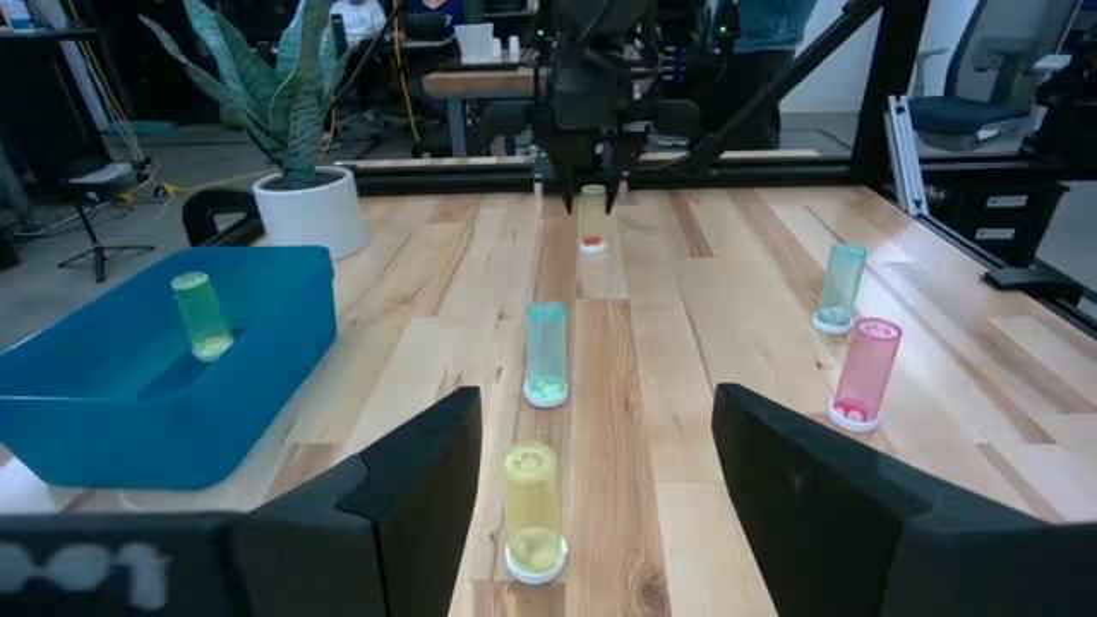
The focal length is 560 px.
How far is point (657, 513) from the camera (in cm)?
27.6
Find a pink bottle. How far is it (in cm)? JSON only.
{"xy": [864, 372], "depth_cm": 30.9}
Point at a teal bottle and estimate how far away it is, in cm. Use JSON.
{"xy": [547, 353], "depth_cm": 33.7}
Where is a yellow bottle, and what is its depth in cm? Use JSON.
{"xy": [533, 511], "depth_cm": 22.6}
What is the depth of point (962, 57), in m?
3.387
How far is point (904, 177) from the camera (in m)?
0.649
